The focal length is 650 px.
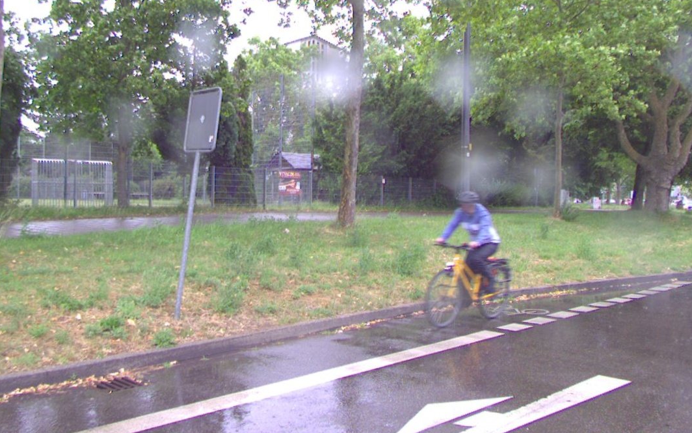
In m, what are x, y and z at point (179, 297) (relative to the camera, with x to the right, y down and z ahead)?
(-2.00, 0.94, 7.58)

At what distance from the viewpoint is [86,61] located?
18.1 metres

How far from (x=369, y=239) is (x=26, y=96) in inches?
435

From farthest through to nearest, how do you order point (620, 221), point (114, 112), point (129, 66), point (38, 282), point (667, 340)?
point (667, 340)
point (620, 221)
point (114, 112)
point (129, 66)
point (38, 282)

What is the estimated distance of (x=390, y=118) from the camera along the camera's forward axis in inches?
1154

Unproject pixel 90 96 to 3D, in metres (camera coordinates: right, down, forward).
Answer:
(-8.53, -3.86, 20.54)

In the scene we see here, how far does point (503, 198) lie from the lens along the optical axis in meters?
43.7

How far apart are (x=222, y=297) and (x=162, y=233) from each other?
4.61 metres

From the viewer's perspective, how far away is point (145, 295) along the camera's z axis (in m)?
6.94

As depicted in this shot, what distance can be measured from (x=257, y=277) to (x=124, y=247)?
2603mm

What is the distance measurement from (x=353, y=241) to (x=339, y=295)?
13.7 feet

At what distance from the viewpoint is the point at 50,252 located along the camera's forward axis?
893 cm

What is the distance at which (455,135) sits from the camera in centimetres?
3347

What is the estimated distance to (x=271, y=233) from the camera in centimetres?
1324

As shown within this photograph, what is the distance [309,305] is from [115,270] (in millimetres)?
2651

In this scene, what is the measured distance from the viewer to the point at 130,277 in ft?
26.5

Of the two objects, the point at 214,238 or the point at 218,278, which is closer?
the point at 218,278

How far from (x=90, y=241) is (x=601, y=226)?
18004mm

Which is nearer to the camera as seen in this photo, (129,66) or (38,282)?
(38,282)

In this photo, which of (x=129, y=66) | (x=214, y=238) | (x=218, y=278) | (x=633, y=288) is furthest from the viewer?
(x=129, y=66)

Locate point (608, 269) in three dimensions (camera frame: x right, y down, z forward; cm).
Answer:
(499, 98, 1342)

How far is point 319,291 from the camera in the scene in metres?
8.98

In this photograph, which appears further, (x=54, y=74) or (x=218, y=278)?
(x=54, y=74)
